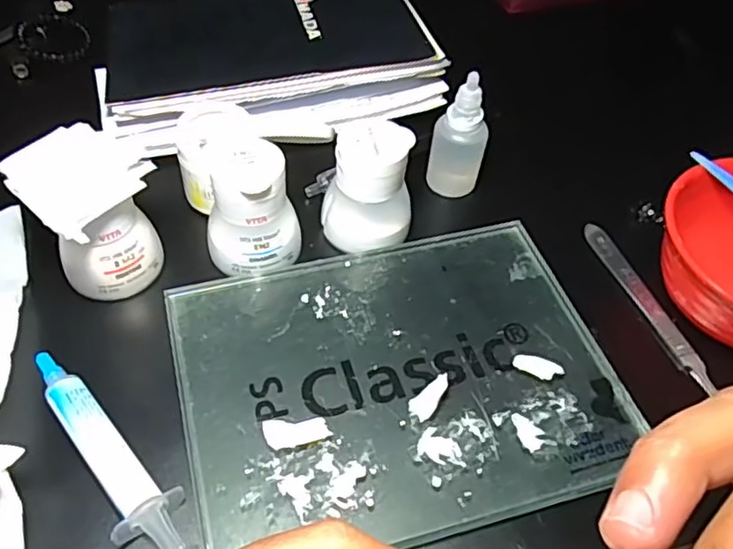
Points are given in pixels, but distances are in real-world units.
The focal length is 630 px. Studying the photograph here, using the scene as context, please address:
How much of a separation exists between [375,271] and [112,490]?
162 millimetres

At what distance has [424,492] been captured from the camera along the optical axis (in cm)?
26.2

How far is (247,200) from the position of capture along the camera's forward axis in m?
0.297

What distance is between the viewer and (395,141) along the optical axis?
0.318 meters

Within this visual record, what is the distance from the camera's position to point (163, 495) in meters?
0.248

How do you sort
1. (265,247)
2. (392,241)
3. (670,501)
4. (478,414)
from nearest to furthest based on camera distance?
(670,501), (478,414), (265,247), (392,241)

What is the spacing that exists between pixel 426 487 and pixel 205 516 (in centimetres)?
9.1

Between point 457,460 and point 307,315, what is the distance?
101mm

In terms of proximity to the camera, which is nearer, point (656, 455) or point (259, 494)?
point (656, 455)

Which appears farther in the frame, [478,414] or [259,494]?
[478,414]

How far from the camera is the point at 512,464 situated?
27.2 centimetres

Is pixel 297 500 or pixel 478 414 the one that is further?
pixel 478 414

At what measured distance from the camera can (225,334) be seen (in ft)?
1.007

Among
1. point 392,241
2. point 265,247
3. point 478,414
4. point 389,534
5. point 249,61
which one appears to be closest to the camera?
point 389,534

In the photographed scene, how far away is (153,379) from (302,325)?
0.078m

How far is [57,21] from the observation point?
458 mm

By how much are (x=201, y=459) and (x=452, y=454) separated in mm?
108

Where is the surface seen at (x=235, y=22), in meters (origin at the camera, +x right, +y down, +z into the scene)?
(-0.090, -0.173, 0.426)

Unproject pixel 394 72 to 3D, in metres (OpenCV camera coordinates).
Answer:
(0.017, -0.126, 0.394)

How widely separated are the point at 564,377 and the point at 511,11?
0.350 m

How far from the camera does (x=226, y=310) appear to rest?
12.40 inches

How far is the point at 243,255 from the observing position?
0.322m

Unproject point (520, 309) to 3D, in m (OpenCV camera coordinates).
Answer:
(0.080, 0.018, 0.329)
